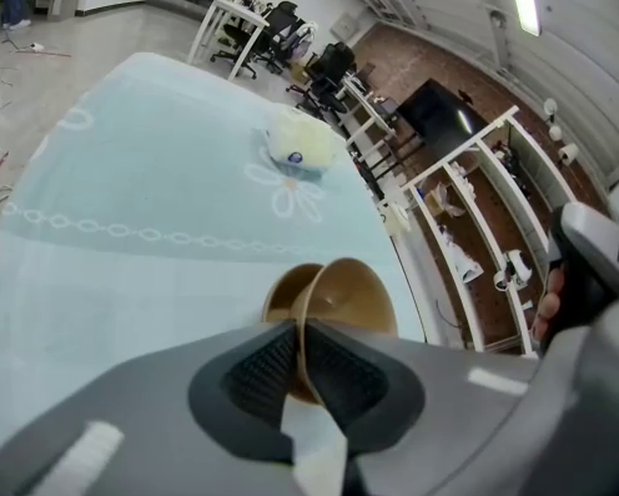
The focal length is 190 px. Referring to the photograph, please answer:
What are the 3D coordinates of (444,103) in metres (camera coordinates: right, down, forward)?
(1.709, -1.725, 1.649)

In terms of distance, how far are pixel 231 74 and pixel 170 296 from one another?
7.757 ft

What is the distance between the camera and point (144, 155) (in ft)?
0.477

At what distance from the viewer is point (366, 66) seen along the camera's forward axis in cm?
262.7

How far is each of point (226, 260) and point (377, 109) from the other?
3.385m

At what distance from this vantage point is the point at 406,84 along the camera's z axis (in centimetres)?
243.1

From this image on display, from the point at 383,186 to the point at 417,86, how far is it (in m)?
1.910

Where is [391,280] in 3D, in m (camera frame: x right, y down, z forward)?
(0.173, 0.071, 0.386)

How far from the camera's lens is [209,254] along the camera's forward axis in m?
0.165

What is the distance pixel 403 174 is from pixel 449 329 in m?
2.216

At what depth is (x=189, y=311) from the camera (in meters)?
0.135

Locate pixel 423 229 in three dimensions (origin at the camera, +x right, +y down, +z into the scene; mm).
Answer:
(1530, -227, 2317)

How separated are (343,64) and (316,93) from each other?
69.0cm

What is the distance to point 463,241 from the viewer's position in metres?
1.927

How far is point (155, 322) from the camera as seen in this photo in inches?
4.48

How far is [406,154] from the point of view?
86.14 inches

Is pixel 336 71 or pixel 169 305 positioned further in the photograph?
pixel 336 71

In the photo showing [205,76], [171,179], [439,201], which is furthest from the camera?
[439,201]

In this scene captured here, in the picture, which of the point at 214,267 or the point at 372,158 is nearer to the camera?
the point at 214,267

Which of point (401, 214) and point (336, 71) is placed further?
point (336, 71)

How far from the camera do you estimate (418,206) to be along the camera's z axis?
2383mm

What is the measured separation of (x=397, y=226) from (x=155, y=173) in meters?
1.881

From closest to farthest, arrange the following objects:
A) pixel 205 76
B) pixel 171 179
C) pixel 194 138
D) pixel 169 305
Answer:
1. pixel 169 305
2. pixel 171 179
3. pixel 194 138
4. pixel 205 76
